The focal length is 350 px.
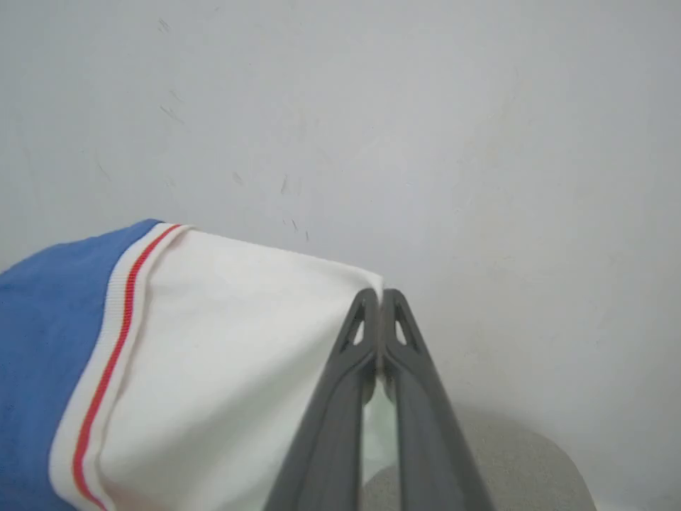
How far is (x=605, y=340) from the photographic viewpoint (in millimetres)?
456

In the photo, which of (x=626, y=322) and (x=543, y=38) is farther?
(x=626, y=322)

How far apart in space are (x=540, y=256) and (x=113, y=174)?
1.922 feet

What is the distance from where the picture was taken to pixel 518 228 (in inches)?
16.18

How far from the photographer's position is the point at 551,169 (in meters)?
0.37

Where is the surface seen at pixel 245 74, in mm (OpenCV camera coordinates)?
(-108, -204, 406)

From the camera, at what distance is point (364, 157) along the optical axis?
0.42m

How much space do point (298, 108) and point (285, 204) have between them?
0.12 metres

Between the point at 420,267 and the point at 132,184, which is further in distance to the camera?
the point at 132,184

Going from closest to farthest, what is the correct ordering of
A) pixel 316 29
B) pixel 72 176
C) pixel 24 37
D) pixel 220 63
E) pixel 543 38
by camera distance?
pixel 543 38 < pixel 316 29 < pixel 220 63 < pixel 24 37 < pixel 72 176

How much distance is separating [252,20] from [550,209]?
395 millimetres

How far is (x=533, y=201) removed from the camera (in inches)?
15.40

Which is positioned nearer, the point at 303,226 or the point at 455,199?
the point at 455,199

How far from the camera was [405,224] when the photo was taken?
1.458 ft

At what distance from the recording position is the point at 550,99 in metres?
0.34

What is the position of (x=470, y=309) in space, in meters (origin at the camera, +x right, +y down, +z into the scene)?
(0.185, 0.079, 0.484)

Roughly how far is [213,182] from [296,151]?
126 millimetres

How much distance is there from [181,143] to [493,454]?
58.1 cm

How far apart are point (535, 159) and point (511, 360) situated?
0.31 metres

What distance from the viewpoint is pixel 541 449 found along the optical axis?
1.571 feet

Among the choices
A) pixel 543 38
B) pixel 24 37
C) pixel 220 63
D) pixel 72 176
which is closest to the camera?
pixel 543 38

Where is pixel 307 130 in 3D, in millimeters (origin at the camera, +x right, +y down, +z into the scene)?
(-39, -147, 417)

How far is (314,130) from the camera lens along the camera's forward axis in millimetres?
414
